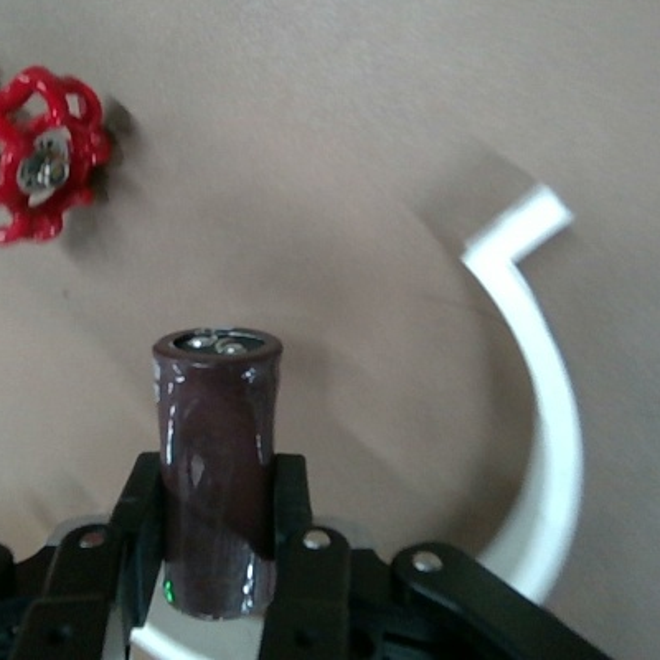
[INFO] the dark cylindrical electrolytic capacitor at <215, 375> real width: 2.5cm
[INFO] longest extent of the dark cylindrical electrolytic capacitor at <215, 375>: 6.6cm
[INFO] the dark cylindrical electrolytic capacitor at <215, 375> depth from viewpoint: 13.7cm
